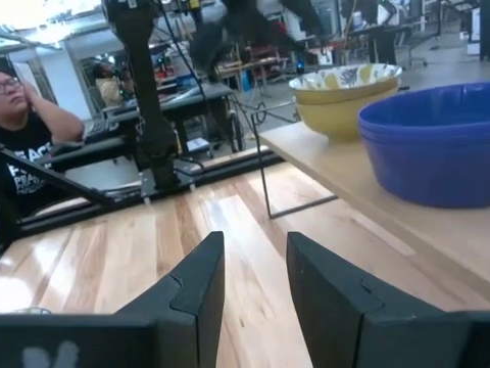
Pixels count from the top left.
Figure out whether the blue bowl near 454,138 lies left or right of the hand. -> right
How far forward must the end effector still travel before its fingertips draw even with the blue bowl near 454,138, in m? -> 0.084
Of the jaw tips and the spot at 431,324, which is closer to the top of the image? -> the jaw tips
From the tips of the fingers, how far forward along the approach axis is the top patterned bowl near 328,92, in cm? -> 25.0
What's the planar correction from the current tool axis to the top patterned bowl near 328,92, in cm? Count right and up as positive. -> [9.5, 2.7]
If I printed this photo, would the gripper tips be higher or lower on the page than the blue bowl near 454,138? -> lower
